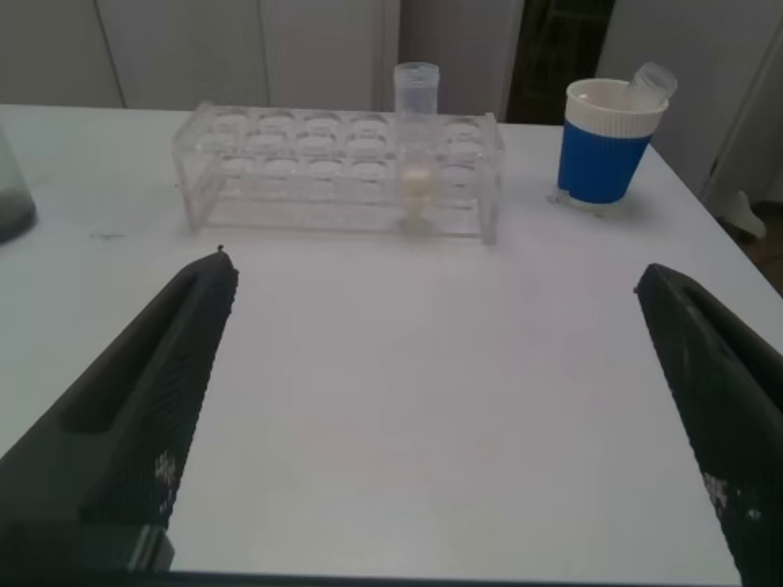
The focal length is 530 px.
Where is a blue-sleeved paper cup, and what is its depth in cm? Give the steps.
Location: (609, 129)
Opposite edges: (605, 205), (619, 80)
Apparent span = √((619 − 605)² + (205 − 80)²) = 126 px
Actual span ≈ 10.4 cm
Depth = focal length × actual span ÷ apparent span = 530 × 10.4 ÷ 126 = 43.7 cm
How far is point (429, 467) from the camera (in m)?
0.26
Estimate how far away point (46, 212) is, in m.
0.43
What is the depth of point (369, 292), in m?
0.36
